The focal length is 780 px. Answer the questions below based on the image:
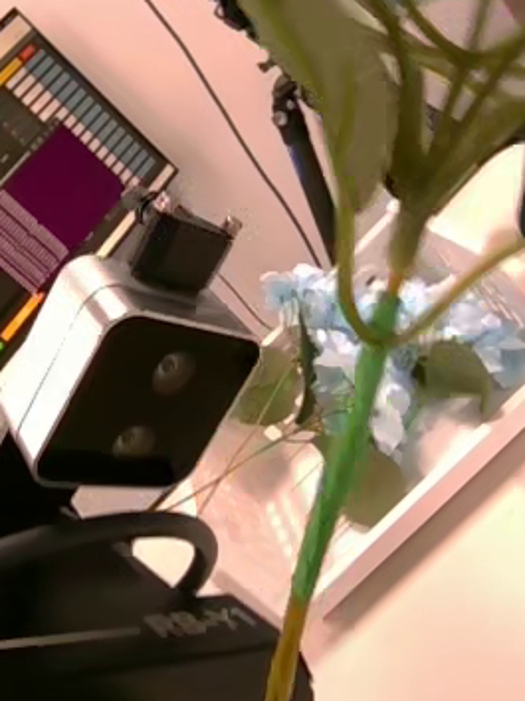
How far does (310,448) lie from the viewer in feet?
2.866

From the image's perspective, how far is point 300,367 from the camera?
81.6cm

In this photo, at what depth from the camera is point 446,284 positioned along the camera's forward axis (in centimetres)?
75.1

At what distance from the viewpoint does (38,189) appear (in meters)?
1.997

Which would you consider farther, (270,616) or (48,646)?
(270,616)

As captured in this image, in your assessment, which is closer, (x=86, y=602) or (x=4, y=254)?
(x=86, y=602)

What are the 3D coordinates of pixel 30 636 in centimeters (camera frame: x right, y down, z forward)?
(-4.2, 5.2, 14.4)

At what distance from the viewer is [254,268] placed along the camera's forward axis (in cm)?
243.7

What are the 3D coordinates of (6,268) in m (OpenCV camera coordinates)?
(-0.665, -0.214, 1.969)

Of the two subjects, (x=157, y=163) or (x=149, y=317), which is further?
(x=157, y=163)

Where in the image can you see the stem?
(335, 490)

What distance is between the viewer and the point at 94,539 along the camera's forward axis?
0.526ft

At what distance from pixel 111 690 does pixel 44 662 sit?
0.014m

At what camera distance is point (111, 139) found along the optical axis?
208.5 cm

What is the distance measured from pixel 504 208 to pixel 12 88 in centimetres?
149.9

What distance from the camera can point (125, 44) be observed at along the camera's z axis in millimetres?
2138

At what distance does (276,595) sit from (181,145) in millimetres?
1779

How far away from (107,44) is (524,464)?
1.870 meters
